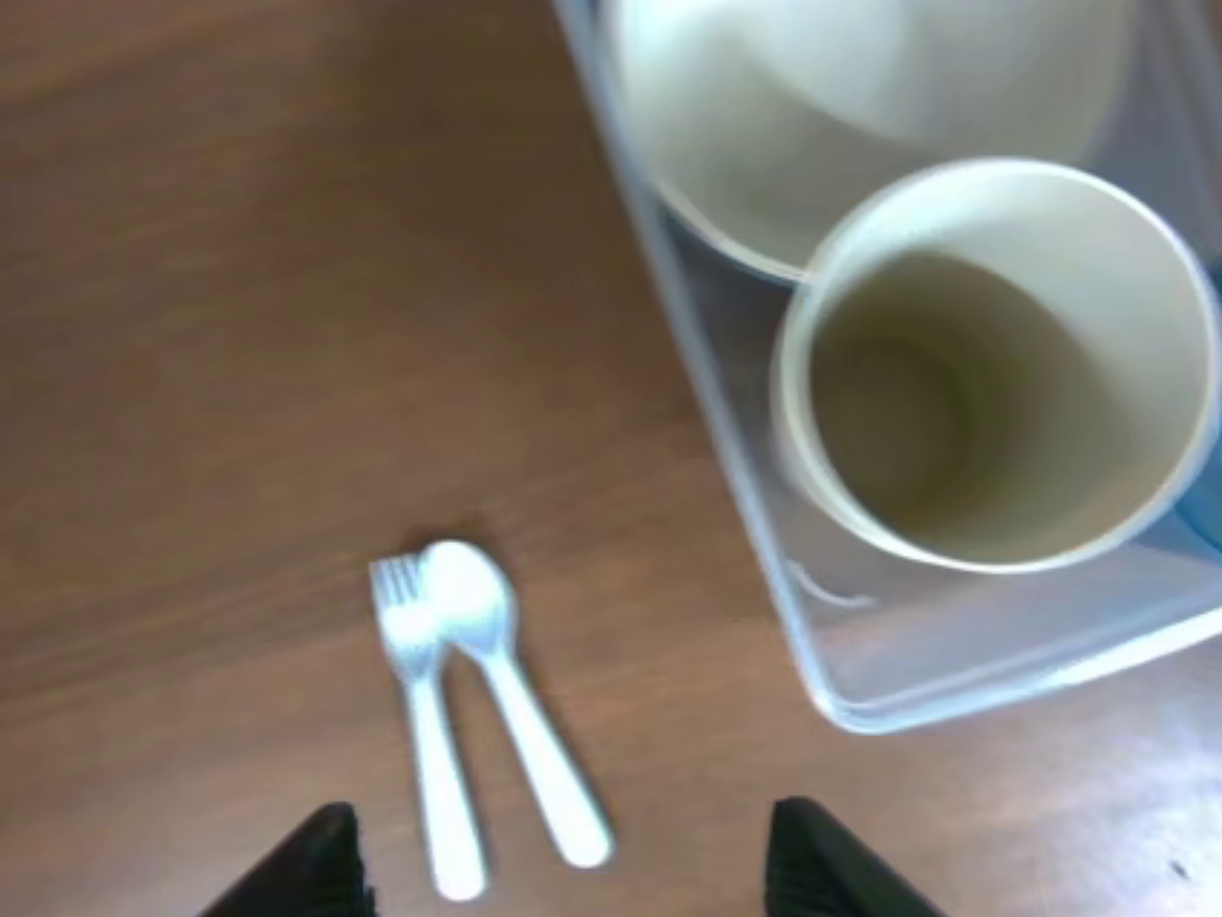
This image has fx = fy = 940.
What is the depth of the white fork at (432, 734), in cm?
43.4
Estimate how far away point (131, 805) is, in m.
0.441
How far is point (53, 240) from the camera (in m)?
0.425
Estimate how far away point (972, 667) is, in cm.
40.8
